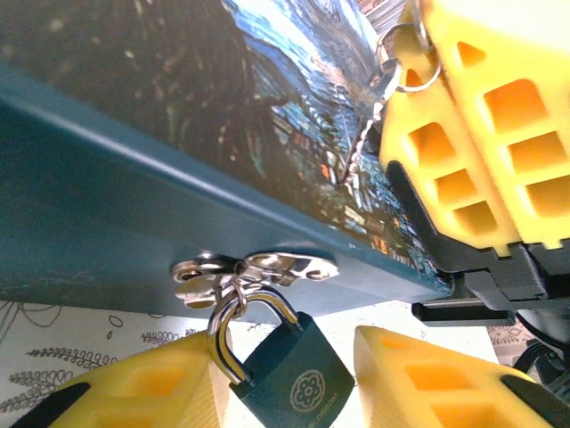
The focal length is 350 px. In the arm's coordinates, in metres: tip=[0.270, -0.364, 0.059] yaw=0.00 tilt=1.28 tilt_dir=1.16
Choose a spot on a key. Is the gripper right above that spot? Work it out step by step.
Key: pixel (367, 120)
Going straight down, the gripper lands at: (294, 341)
Offset right in the image ≈ -0.030 m, after correcting for the viewing angle (in raw pixels, the point is right of the landing spot)
Offset up in the image ≈ 0.030 m
Image right, in the arm's axes = (cos(yaw), sin(yaw)) = (cos(0.00), sin(0.00)) = (1.000, 0.000)
Image up, in the arm's axes = (-sin(yaw), cos(yaw)) = (0.000, 1.000)
Move = offset right × image right + offset up × image up = -0.030 × (1.000, 0.000) + 0.030 × (0.000, 1.000) = (-0.030, 0.030) m
Target = tip + move = (0.270, -0.364) + (-0.030, 0.030) = (0.240, -0.334) m
Distance to move = √((-0.030)² + 0.030²) = 0.042 m
Lined up (within 0.02 m)? 0.042 ≥ 0.02, so no
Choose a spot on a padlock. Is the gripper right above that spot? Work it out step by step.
Padlock: pixel (289, 378)
Going straight down, the gripper lands at: (294, 341)
Offset right in the image ≈ -0.009 m
Offset up in the image ≈ -0.011 m
Image right, in the arm's axes = (cos(yaw), sin(yaw)) = (cos(0.00), sin(0.00)) = (1.000, 0.000)
Image up, in the arm's axes = (-sin(yaw), cos(yaw)) = (0.000, 1.000)
Move = offset right × image right + offset up × image up = -0.009 × (1.000, 0.000) + (-0.011) × (0.000, 1.000) = (-0.009, -0.011) m
Target = tip + move = (0.270, -0.364) + (-0.009, -0.011) = (0.261, -0.375) m
Distance to move = √((-0.009)² + (-0.011)²) = 0.014 m
Lined up (within 0.02 m)? 0.014 < 0.02, so yes
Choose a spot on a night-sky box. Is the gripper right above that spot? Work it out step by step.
Night-sky box: pixel (134, 206)
Going straight down, the gripper lands at: (294, 341)
Offset right in the image ≈ -0.061 m
Offset up in the image ≈ 0.000 m
Image right, in the arm's axes = (cos(yaw), sin(yaw)) = (cos(0.00), sin(0.00)) = (1.000, 0.000)
Image up, in the arm's axes = (-sin(yaw), cos(yaw)) = (0.000, 1.000)
Move = offset right × image right + offset up × image up = -0.061 × (1.000, 0.000) + 0.000 × (0.000, 1.000) = (-0.061, 0.000) m
Target = tip + move = (0.270, -0.364) + (-0.061, 0.000) = (0.209, -0.364) m
Distance to move = √((-0.061)² + 0.000²) = 0.061 m
Lined up (within 0.02 m)? 0.061 ≥ 0.02, so no
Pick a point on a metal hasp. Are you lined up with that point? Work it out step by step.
Metal hasp: pixel (268, 267)
Going straight down, the gripper lands at: (294, 341)
Offset right in the image ≈ -0.033 m
Offset up in the image ≈ 0.003 m
Image right, in the arm's axes = (cos(yaw), sin(yaw)) = (cos(0.00), sin(0.00)) = (1.000, 0.000)
Image up, in the arm's axes = (-sin(yaw), cos(yaw)) = (0.000, 1.000)
Move = offset right × image right + offset up × image up = -0.033 × (1.000, 0.000) + 0.003 × (0.000, 1.000) = (-0.033, 0.003) m
Target = tip + move = (0.270, -0.364) + (-0.033, 0.003) = (0.237, -0.361) m
Distance to move = √((-0.033)² + 0.003²) = 0.033 m
Lined up (within 0.02 m)? 0.033 ≥ 0.02, so no
